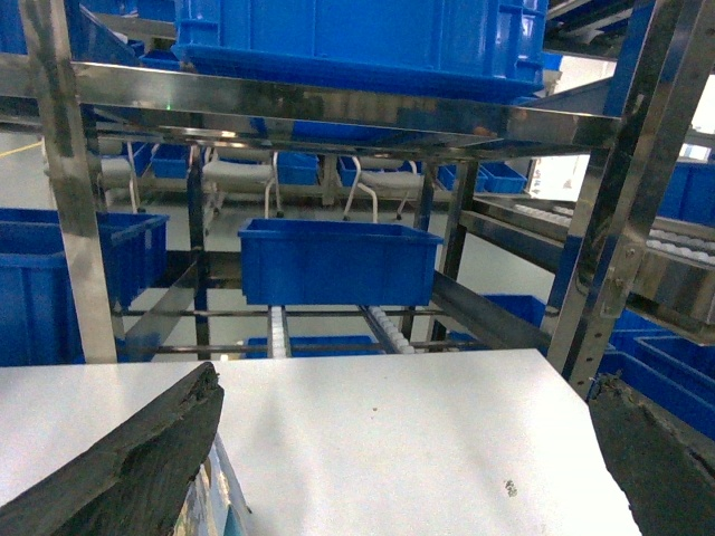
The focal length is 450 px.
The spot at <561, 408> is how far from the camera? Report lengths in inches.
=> About 22.7 inches.
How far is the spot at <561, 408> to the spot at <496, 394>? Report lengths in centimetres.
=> About 8.2 centimetres, straight-line.
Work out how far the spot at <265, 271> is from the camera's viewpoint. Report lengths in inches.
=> Approximately 40.0 inches.
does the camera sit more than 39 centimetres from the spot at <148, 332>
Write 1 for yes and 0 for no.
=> 1
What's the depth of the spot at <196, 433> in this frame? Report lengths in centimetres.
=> It's about 8.6 centimetres away.
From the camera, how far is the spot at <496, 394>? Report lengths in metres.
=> 0.591 metres or so.
